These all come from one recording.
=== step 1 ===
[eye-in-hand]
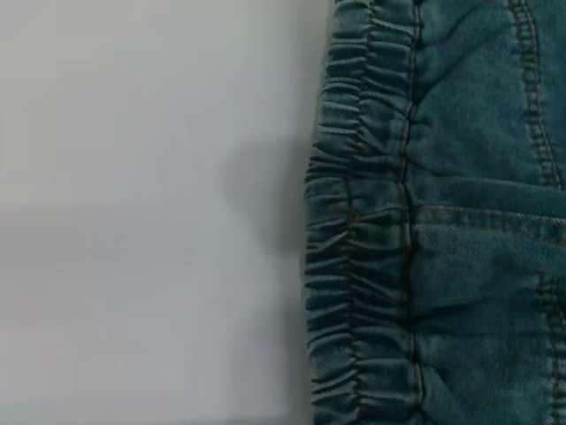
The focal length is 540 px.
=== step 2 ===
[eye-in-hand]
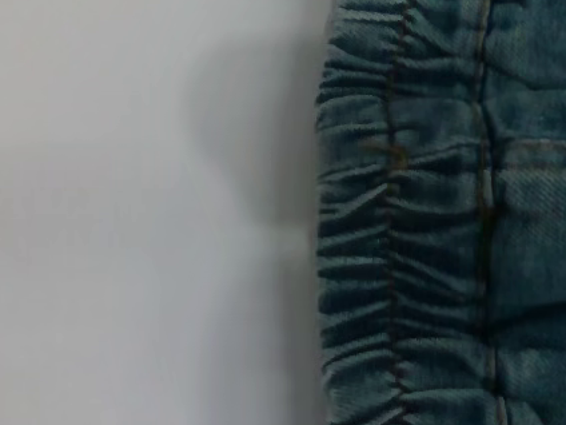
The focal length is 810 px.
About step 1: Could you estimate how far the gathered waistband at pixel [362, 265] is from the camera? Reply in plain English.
From where the picture was taken, the gathered waistband at pixel [362, 265] is about 0.258 metres away.
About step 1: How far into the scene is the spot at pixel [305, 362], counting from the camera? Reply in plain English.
The distance between the lens and the spot at pixel [305, 362] is 0.253 metres.
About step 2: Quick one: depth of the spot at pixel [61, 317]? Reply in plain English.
The estimated depth of the spot at pixel [61, 317] from the camera is 0.235 metres.
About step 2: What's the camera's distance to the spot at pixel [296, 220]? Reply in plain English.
Along the camera's viewing axis, the spot at pixel [296, 220] is 0.247 metres out.
